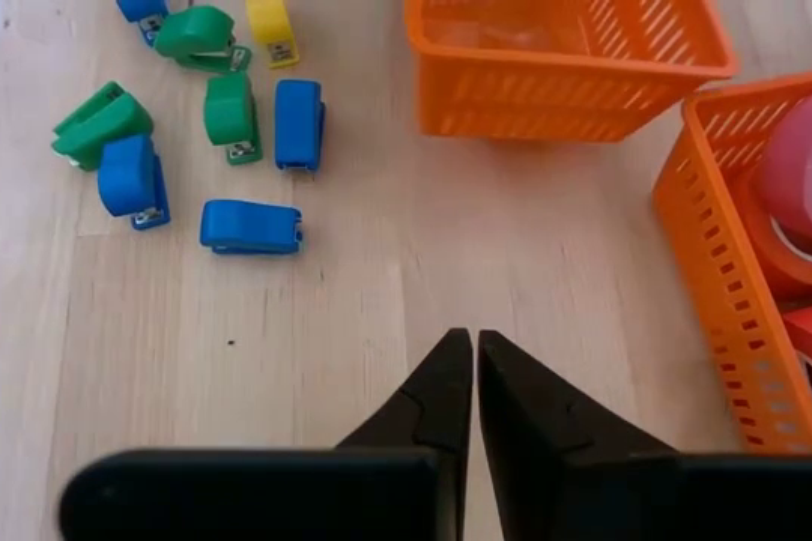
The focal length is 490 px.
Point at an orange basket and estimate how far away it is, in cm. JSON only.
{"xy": [546, 69], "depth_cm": 16.2}
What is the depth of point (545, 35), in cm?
24.4
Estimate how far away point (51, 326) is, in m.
0.20
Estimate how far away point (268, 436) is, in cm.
19.3
